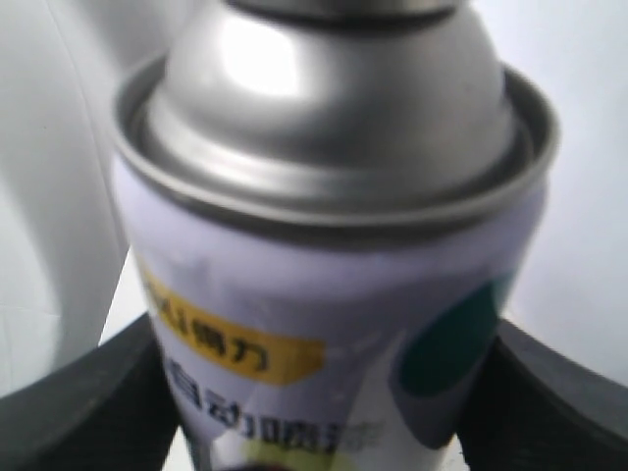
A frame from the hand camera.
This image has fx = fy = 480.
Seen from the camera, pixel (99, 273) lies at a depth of 32 in.
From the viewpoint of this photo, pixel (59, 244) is 29 in away.
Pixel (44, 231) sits 28 in from the camera.
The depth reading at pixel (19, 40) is 23 in.
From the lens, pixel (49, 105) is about 25 in away.
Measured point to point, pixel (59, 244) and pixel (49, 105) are 9 in apart.
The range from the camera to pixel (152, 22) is 25 in.
